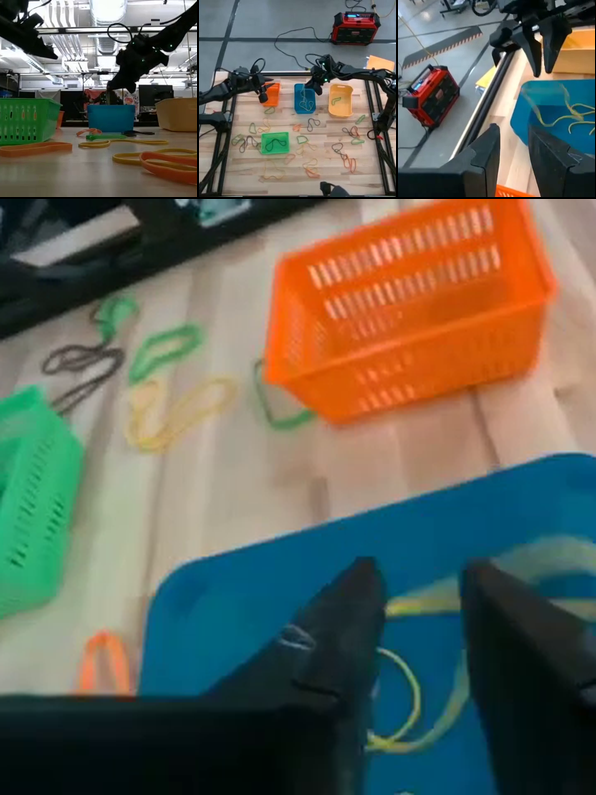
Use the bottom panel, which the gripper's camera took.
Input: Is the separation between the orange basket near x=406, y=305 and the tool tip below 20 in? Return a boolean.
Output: True
